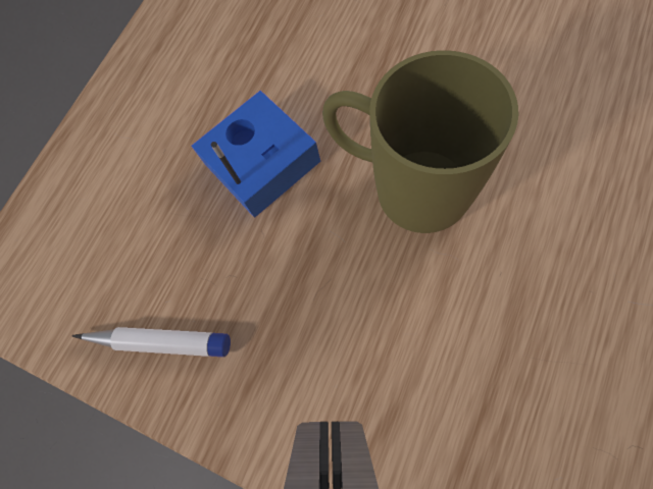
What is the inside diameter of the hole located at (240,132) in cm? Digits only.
2.4
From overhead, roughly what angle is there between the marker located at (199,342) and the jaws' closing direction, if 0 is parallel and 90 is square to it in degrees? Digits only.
5
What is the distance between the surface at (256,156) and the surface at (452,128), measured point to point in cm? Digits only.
15.2
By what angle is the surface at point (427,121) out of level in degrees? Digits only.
87
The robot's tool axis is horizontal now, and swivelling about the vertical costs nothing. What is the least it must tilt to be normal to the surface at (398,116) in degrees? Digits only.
2
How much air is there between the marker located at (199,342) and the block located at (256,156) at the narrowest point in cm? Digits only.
9.7
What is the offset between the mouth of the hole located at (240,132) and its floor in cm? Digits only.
1.5
